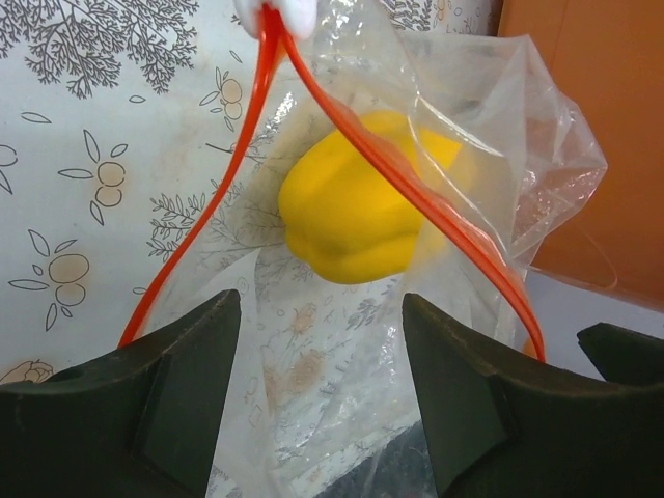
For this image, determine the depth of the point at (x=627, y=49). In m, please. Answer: 0.24
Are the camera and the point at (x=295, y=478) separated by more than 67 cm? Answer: No
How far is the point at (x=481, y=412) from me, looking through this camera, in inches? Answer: 3
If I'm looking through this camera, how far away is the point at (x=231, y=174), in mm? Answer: 183
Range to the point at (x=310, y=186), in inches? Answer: 7
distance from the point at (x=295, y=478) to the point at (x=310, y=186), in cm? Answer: 21
